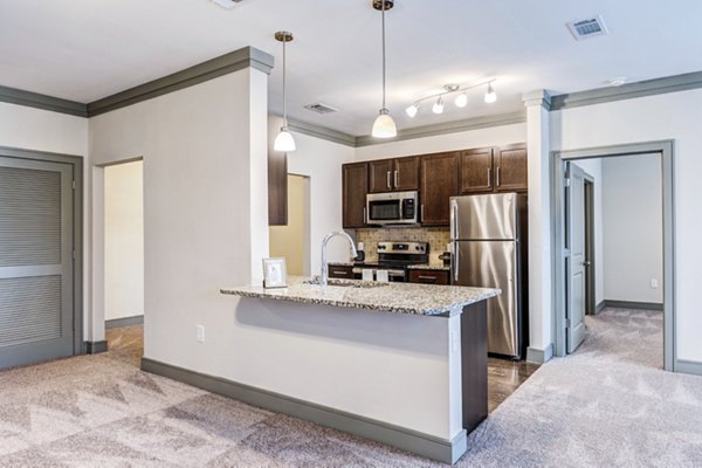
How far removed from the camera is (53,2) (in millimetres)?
2727

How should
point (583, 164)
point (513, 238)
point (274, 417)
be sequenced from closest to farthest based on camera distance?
point (274, 417), point (513, 238), point (583, 164)

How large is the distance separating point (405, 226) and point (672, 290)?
2765 millimetres

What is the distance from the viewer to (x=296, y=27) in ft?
10.1

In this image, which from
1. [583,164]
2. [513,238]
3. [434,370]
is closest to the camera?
[434,370]

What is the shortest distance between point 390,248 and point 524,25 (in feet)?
11.2

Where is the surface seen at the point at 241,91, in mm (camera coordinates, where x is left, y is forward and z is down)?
(801, 3465, -1041)

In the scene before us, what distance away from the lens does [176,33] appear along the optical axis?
3135 mm

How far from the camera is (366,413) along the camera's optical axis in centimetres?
278

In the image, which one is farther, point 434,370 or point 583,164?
point 583,164

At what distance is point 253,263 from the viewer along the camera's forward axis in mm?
3400

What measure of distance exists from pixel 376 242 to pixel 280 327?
3.25 metres

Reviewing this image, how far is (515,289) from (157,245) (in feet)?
10.8

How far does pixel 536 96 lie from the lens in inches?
174

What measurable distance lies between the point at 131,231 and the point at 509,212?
4857mm

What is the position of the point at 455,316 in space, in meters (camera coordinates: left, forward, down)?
(-0.56, 2.55, 0.44)

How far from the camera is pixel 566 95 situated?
14.8 feet

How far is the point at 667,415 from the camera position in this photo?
10.2 ft

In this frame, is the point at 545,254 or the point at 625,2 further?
the point at 545,254

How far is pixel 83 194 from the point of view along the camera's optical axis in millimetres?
4820

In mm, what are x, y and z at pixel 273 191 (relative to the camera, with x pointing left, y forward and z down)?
(606, 3688, -333)

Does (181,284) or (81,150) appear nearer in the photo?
(181,284)

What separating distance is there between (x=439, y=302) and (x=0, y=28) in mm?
3252
